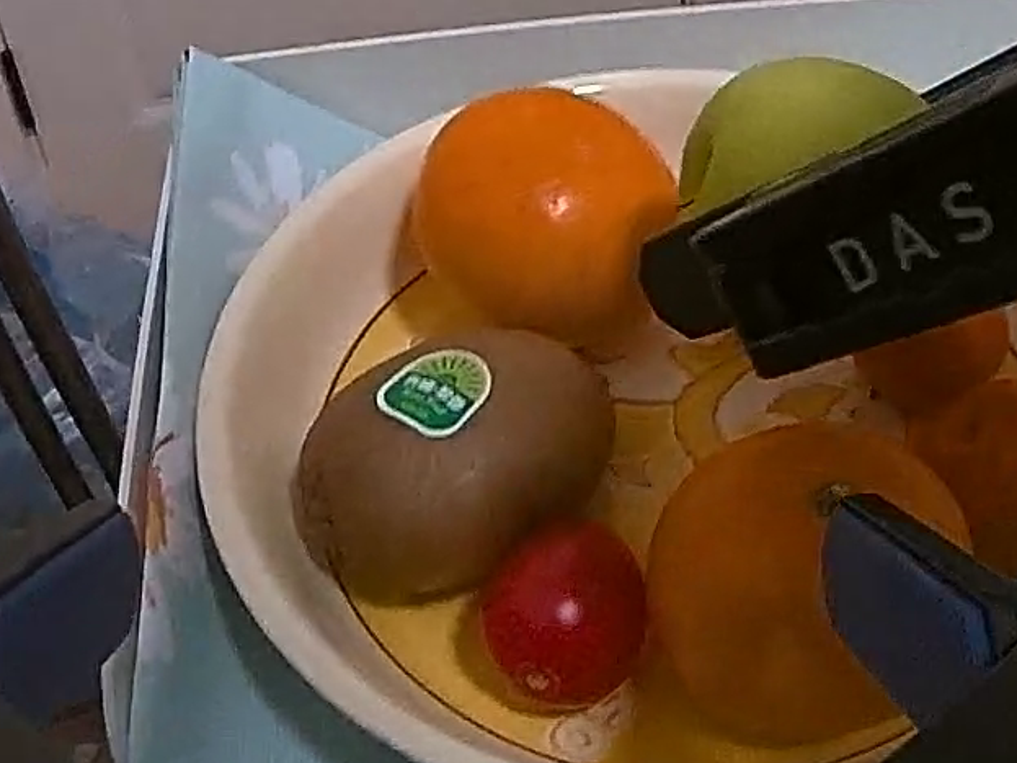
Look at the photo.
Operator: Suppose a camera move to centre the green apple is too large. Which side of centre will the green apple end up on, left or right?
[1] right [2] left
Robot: 2
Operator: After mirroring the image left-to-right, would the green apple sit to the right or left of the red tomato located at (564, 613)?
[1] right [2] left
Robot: 2
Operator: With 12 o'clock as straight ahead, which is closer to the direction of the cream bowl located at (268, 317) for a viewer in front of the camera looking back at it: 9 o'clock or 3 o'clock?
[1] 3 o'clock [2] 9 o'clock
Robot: 1
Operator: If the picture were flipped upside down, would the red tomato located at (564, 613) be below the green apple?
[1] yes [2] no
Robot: 2
